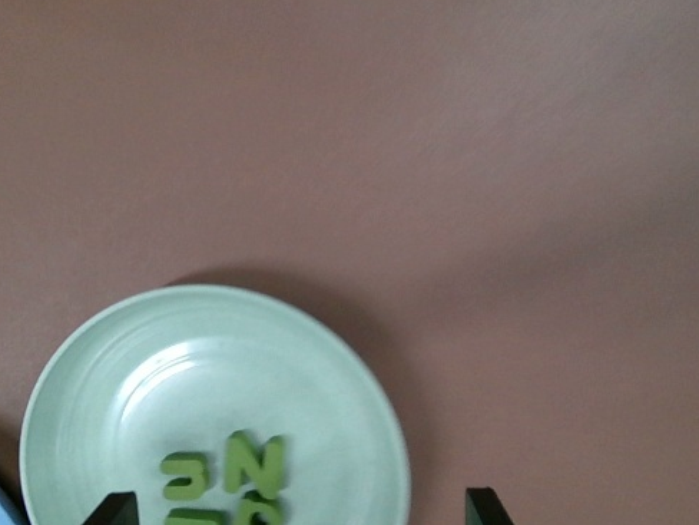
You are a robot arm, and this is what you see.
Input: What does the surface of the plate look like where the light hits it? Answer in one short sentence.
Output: It is smooth and glossy, with a bright white curved reflection.
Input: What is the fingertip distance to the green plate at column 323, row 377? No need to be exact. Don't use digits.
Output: five inches
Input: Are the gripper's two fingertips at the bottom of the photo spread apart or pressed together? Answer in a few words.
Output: Spread apart
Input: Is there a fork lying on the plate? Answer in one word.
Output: No
